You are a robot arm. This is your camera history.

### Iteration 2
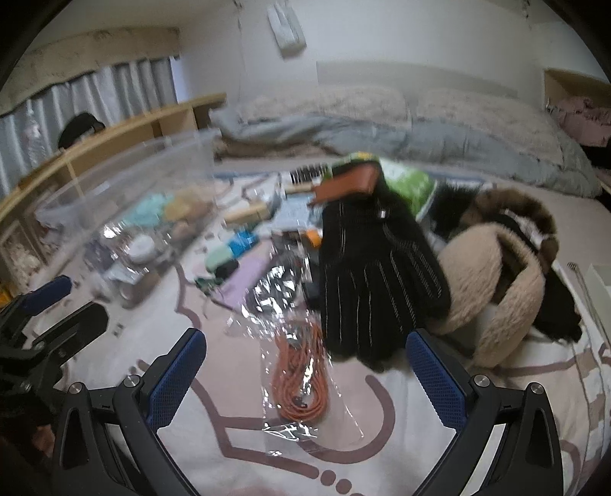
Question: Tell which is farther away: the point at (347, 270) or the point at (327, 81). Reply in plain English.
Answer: That would be the point at (327, 81).


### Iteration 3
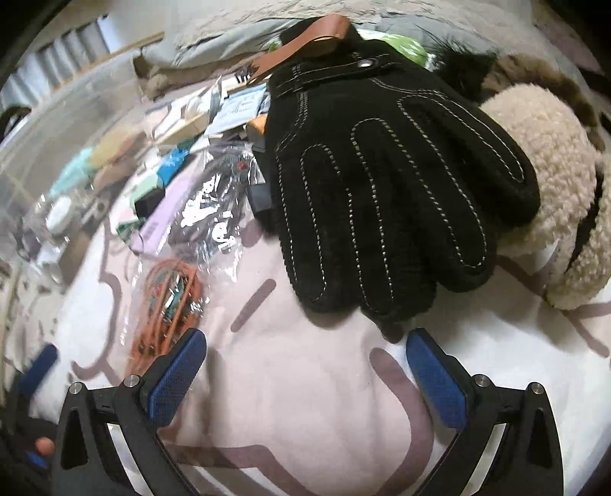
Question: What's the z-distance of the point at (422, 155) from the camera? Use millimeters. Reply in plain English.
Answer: 82 millimetres, roughly.

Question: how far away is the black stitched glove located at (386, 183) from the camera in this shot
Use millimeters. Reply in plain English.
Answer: I'd say 93 millimetres.

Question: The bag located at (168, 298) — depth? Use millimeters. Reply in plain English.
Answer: That's 137 millimetres.


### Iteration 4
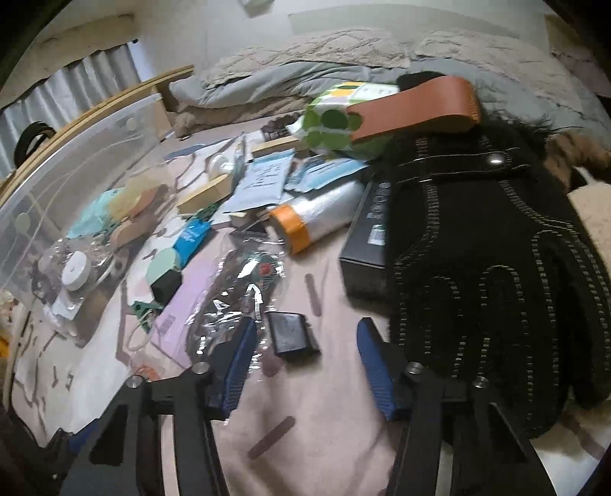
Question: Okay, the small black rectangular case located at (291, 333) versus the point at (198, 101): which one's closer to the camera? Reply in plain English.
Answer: The small black rectangular case located at (291, 333) is nearer the lens.


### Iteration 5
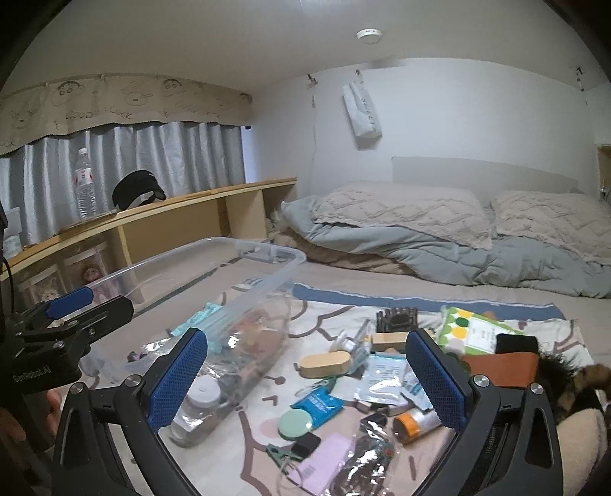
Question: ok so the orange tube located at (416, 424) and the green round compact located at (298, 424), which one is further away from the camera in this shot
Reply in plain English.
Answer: The green round compact, by depth.

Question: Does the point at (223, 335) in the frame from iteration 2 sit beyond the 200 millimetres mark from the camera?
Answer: Yes.

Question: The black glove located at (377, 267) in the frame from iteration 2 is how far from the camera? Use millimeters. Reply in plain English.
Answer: I'd say 219 millimetres.


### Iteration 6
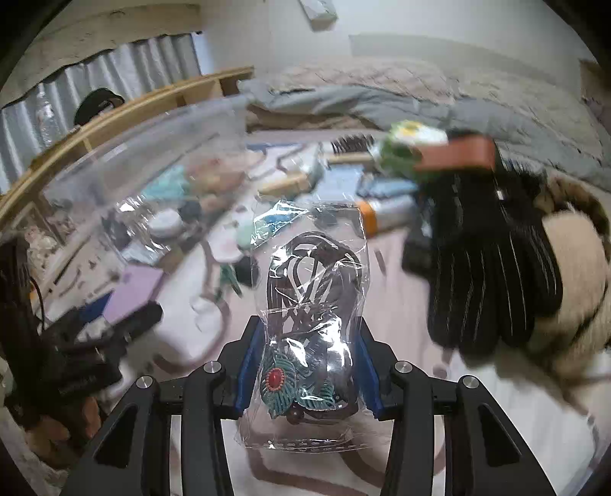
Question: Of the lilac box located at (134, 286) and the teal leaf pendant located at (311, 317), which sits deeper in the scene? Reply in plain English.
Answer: The lilac box is the more distant one.

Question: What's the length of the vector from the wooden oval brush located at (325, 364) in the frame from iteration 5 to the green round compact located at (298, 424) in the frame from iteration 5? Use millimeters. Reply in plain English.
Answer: approx 123 millimetres

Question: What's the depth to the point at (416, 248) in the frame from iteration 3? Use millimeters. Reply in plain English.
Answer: Maybe 91 millimetres.

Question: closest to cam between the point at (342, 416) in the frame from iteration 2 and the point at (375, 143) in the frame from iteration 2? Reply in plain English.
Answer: Closer: the point at (342, 416) in the frame from iteration 2

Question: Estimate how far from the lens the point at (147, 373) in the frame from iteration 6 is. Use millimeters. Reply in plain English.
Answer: It's 186 millimetres away.

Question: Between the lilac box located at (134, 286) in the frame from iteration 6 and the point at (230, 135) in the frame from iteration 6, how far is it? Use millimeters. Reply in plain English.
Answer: 314 millimetres or so.

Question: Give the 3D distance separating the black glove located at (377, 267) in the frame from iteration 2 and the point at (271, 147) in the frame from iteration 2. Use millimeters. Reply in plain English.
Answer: I get 791 millimetres.

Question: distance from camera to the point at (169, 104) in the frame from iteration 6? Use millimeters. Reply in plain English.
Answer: It's about 827 millimetres away.

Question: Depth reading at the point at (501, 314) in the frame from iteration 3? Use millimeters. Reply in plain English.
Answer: 100 millimetres from the camera.

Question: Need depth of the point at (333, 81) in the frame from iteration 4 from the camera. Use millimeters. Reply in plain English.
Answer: 512 millimetres from the camera.

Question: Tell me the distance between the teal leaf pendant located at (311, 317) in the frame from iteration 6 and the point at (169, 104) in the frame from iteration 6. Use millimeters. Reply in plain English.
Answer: 1283 millimetres

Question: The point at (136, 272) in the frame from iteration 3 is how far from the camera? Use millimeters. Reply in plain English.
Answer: Depth: 166 millimetres.

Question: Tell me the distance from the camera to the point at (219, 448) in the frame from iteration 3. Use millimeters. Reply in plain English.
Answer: The camera is 88 millimetres from the point at (219, 448) in the frame from iteration 3.

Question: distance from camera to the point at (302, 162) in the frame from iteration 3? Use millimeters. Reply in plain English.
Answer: It's about 113 millimetres away.

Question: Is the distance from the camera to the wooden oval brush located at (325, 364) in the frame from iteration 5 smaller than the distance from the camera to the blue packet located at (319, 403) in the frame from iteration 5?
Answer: No.

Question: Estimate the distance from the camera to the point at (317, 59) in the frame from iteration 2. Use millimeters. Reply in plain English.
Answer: 888 millimetres or so.

